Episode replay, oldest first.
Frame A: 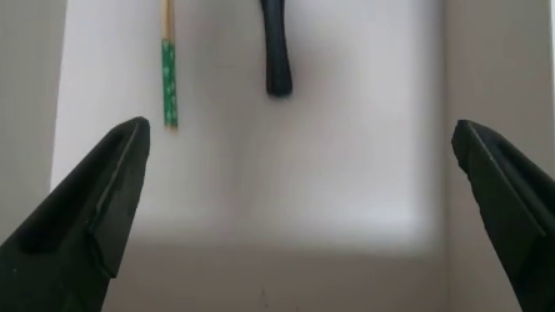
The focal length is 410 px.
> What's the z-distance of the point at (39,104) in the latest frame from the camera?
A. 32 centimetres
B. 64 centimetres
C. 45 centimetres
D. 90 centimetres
A. 32 centimetres
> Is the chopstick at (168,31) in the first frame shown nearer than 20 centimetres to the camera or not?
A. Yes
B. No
B. No
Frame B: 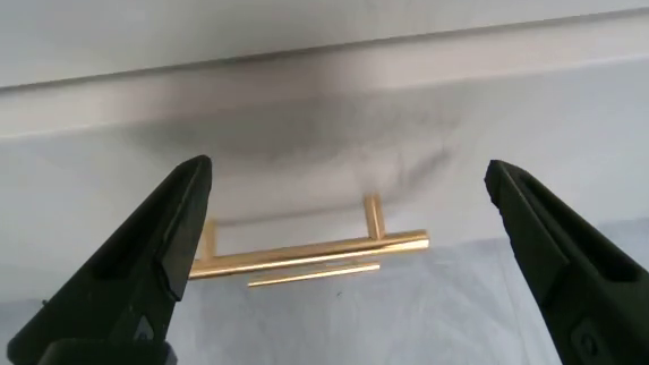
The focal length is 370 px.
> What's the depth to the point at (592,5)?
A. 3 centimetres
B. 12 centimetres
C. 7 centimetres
B. 12 centimetres
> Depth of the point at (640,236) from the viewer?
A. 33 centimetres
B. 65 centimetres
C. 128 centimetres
B. 65 centimetres
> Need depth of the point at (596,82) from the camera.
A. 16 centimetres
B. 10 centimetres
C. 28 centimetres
A. 16 centimetres
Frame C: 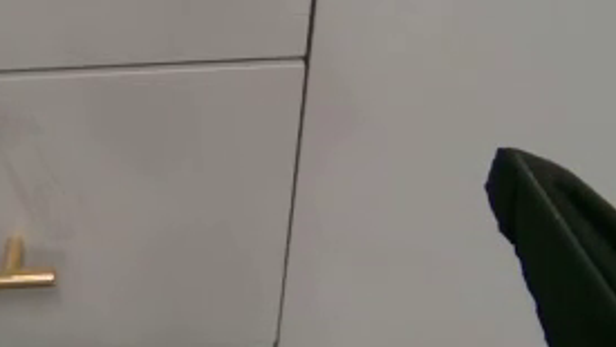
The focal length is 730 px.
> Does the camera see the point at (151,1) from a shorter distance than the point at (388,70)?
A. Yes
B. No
A. Yes
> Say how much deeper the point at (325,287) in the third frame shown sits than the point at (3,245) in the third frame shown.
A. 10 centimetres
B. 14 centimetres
A. 10 centimetres
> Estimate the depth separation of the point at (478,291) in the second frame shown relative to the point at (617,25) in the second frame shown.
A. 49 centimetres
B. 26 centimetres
A. 49 centimetres
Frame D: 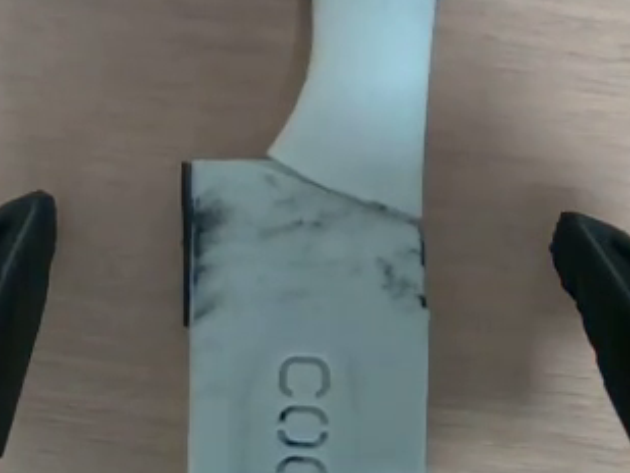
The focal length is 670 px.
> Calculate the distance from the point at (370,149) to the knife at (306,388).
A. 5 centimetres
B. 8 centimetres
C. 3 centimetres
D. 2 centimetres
A. 5 centimetres
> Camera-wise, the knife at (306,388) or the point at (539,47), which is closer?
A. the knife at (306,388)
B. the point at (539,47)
A. the knife at (306,388)
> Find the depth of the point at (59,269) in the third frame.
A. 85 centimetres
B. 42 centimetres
B. 42 centimetres
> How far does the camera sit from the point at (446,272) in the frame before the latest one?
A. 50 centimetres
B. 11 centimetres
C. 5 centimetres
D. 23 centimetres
A. 50 centimetres
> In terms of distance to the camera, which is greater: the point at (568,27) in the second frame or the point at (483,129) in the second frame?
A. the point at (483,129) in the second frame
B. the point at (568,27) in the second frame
A. the point at (483,129) in the second frame
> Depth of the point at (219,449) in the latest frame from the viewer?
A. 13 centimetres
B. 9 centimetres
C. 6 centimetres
A. 13 centimetres
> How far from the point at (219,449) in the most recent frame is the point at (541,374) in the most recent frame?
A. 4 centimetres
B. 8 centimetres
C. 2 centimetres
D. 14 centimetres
B. 8 centimetres
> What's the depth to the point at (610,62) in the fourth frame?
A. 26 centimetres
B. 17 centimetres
B. 17 centimetres
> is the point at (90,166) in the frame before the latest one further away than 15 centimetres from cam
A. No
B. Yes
B. Yes
